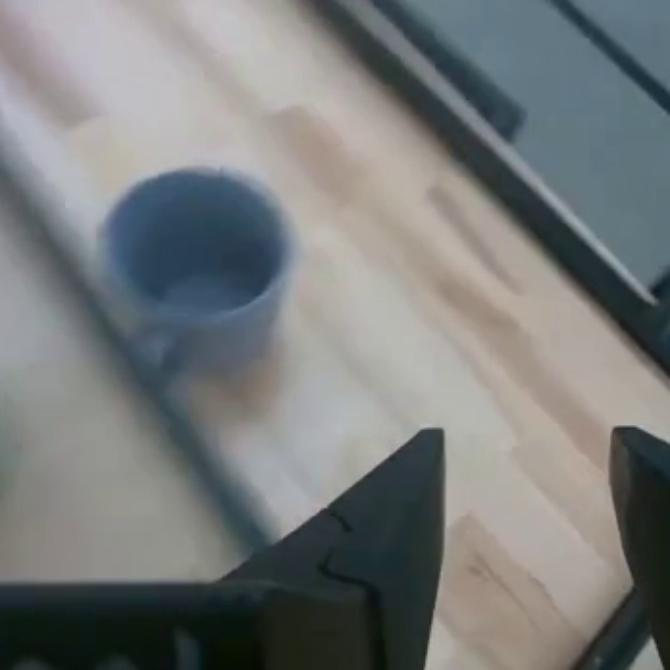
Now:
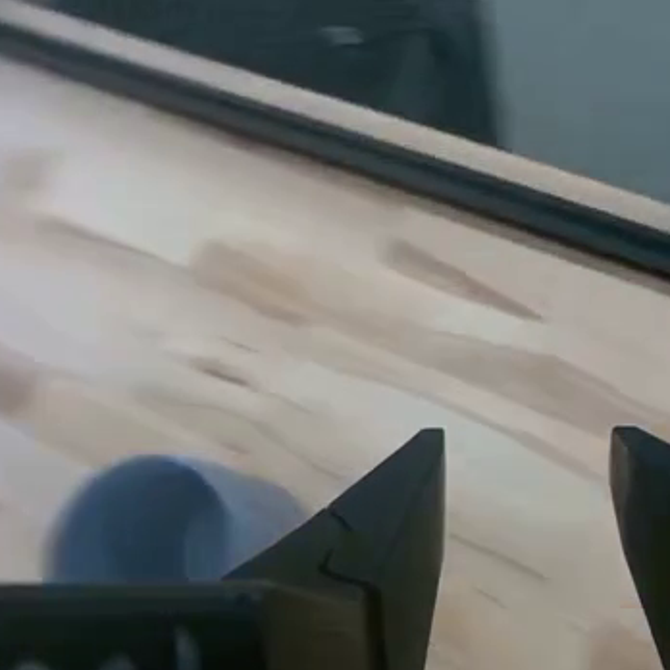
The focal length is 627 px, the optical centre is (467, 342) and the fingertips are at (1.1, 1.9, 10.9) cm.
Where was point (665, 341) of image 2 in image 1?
[592, 353]
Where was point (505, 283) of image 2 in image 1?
[502, 256]
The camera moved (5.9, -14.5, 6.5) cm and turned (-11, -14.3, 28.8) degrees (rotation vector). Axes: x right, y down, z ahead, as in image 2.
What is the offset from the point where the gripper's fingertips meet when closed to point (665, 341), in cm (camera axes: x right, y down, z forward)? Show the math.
In image 1: (592, 353)
Lens distortion: small
Corrected for the turn = (592, 353) rotated by (11, 14.3, -28.8) degrees = (723, 121)
Disparity in y = 121 - 341 = -220 px
Pixels from centre = 121 - 342 = -221 px
Depth = (focal length * move down - pixels from centre * move ahead) / disparity = (627 * (-14.5) - (-221) * 6.5) / (-220) = (-9091.5 - (-1436.5)) / (-220) = -7655 / (-220) = 34.8 cm
Right of the camera = (x - centre x) * depth / focal length = (665 - 467) * 34.8 / 627 = 11.0 cm
Down from the camera = (y - centre y) * depth / focal length = (341 - 342) * 34.8 / 627 = -0.1 cm
Offset = (right, down, depth) - fingertips = (11.0, -0.1, 34.8) - (1.1, 1.9, 10.9) = (9.9, -2.0, 23.9) cm
Between the fingers? no
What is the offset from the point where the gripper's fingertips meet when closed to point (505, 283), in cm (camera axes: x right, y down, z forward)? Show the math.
In image 1: (502, 256)
Lens distortion: small
Corrected for the turn = (502, 256) rotated by (11, 14.3, -28.8) degrees = (581, 80)
Disparity in y = 80 - 283 = -203 px
Pixels from centre = 80 - 342 = -262 px
Depth = (focal length * move down - pixels from centre * move ahead) / disparity = (627 * (-14.5) - (-262) * 6.5) / (-203) = (-9091.5 - (-1703)) / (-203) = -7388.5 / (-203) = 36.4 cm
Right of the camera = (x - centre x) * depth / focal length = (505 - 467) * 36.4 / 627 = 2.2 cm
Down from the camera = (y - centre y) * depth / focal length = (283 - 342) * 36.4 / 627 = -3.4 cm
Offset = (right, down, depth) - fingertips = (2.2, -3.4, 36.4) - (1.1, 1.9, 10.9) = (1.1, -5.3, 25.5) cm
Between the fingers? no
